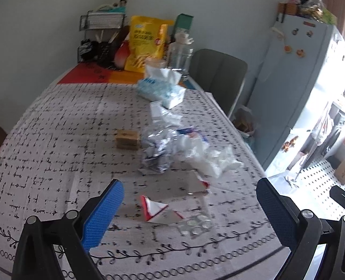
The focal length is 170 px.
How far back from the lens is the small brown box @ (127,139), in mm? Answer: 321 millimeters.
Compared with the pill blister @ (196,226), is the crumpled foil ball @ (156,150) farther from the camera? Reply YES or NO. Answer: YES.
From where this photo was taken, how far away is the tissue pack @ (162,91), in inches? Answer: 19.5 inches.
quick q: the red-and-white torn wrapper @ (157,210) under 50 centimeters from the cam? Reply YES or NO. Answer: YES.
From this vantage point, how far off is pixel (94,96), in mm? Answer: 491 millimeters.
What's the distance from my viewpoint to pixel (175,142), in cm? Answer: 32.9 centimeters.
